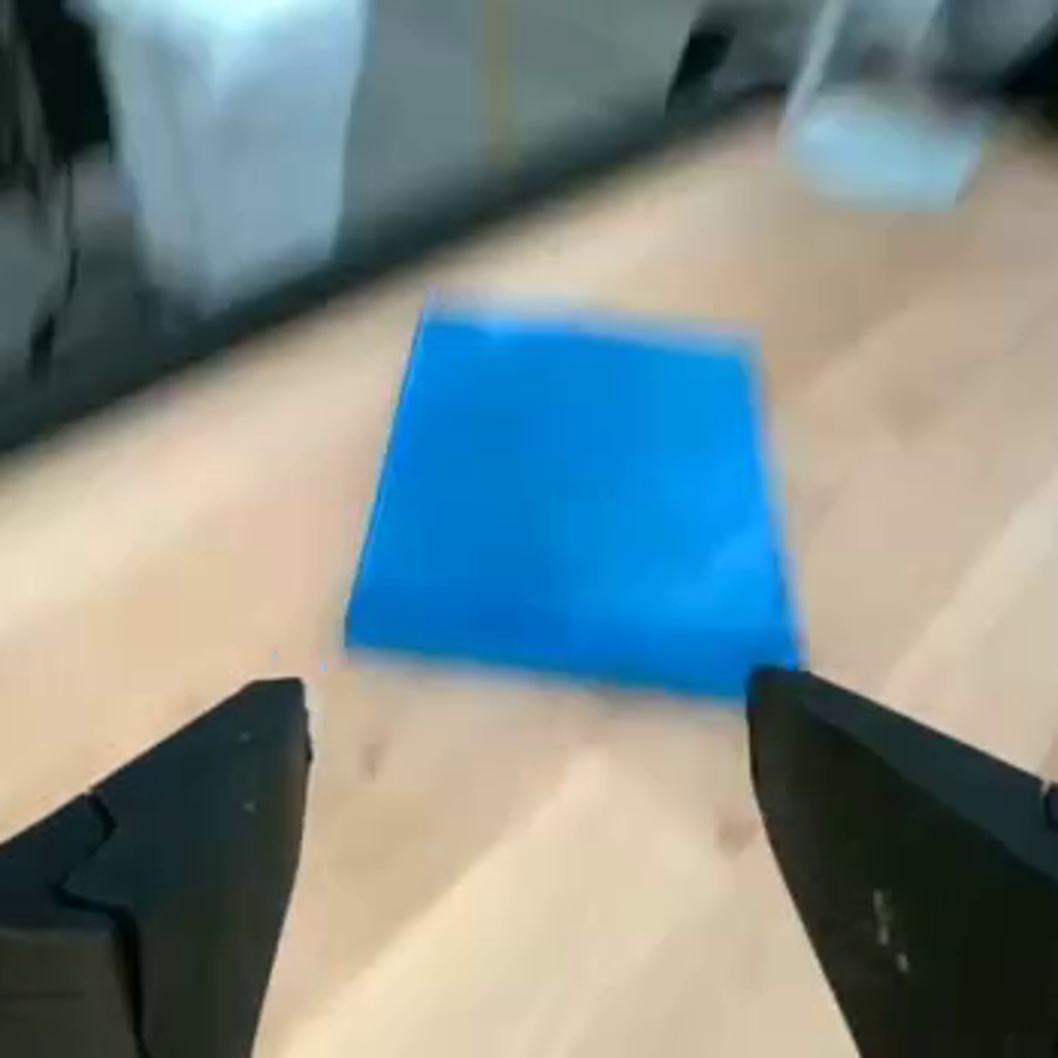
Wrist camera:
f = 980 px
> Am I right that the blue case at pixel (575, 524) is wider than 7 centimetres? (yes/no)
yes
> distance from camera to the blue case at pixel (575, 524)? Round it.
13 inches
